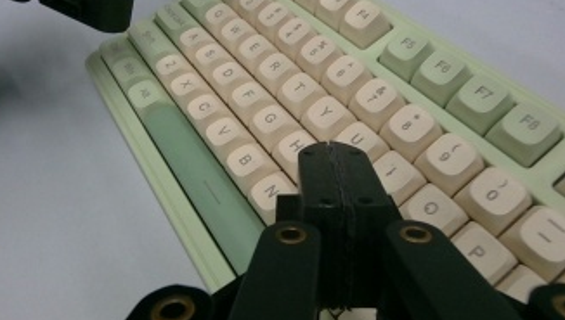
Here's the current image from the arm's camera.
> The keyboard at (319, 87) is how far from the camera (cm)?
16.1 centimetres
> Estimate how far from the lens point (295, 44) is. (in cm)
17.4 centimetres
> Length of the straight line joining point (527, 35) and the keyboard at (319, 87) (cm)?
12.1 centimetres
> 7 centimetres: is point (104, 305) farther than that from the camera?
yes
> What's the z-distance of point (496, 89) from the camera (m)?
0.132 metres
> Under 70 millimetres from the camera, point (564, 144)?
no
